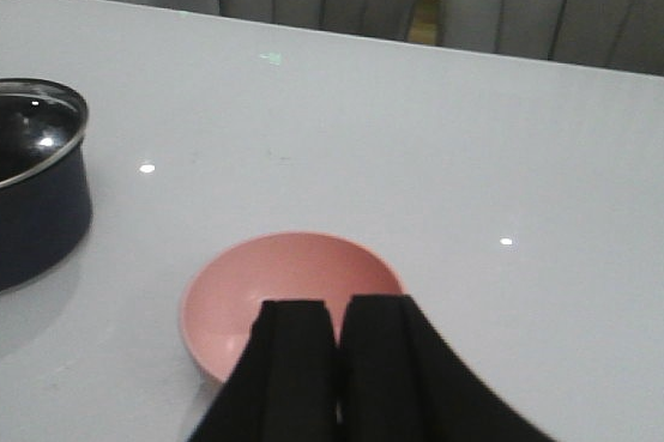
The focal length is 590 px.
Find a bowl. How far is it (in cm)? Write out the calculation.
Pixel: (296, 264)
Endpoints: (182, 331), (377, 256)
Size in the image = sqrt((377 - 182)^2 + (331 - 256)^2) = 209 px
Real size: about 13.4 cm
Distance from the camera = focal length * real size / size in the image = 590 * 13.4 / 209 = 37.8 cm
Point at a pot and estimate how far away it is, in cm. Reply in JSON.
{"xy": [17, 194], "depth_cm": 39.5}
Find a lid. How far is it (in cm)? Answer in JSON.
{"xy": [24, 123], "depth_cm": 45.0}
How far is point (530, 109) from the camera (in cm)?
72.2
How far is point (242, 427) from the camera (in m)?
0.078
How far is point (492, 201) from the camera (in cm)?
55.0
